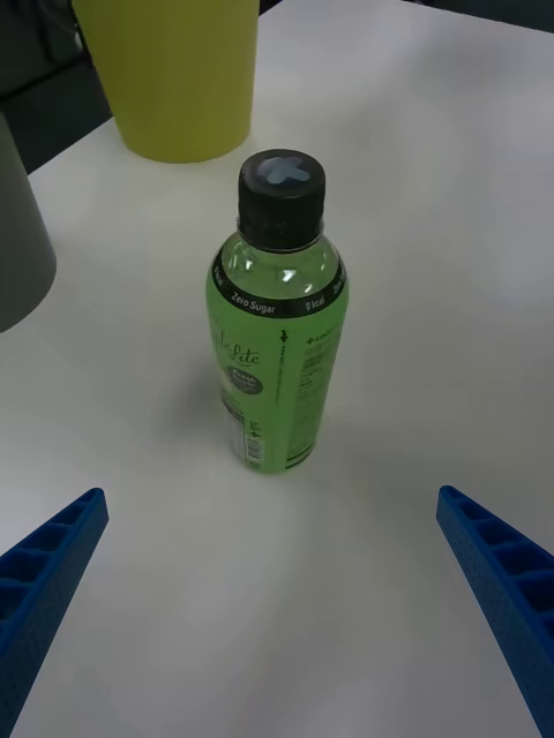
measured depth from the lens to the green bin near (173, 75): 16.9 inches
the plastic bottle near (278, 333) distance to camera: 7.2 inches
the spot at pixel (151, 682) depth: 9.5 inches
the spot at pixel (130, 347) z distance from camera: 14.3 inches
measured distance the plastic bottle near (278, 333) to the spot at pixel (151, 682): 8.0 inches
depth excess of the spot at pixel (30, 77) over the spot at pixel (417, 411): 67.7 inches
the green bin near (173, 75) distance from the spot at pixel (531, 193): 15.6 inches
